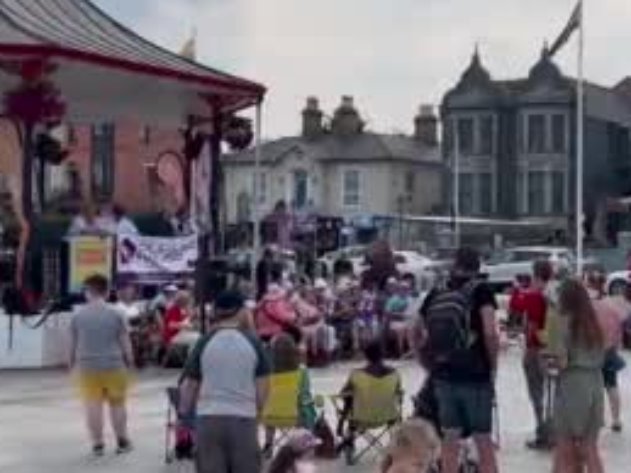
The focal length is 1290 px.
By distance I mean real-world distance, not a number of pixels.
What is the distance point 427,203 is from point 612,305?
194 feet

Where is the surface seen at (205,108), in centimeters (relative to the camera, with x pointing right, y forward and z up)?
(-206, 2454, 242)

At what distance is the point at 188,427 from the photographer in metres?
10.3

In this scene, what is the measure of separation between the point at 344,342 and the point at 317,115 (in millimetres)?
52090

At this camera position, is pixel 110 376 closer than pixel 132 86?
Yes

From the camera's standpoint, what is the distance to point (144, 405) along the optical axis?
14.2 meters

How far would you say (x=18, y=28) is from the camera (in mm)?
18809

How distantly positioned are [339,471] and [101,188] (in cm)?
6413

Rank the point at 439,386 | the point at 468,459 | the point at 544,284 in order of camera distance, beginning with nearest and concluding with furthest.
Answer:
1. the point at 439,386
2. the point at 468,459
3. the point at 544,284

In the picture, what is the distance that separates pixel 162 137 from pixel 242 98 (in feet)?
115

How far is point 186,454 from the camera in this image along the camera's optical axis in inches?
425

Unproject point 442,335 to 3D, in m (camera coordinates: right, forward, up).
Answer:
(0.81, 8.26, -0.63)

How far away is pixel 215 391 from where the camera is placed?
7581 mm

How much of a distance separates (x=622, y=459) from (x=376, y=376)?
229 cm

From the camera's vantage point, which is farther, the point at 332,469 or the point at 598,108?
the point at 598,108

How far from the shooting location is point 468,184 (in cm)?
6455

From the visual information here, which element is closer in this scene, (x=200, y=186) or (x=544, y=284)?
(x=544, y=284)

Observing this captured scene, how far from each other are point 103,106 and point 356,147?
4293 centimetres

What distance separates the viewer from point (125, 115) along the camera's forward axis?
2733 cm

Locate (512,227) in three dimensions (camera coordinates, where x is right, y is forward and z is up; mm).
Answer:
(9419, 61074, 400)

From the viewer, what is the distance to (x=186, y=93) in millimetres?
23189

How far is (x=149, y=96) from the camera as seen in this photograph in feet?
78.9

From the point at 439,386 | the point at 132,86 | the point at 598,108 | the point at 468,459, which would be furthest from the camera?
the point at 598,108
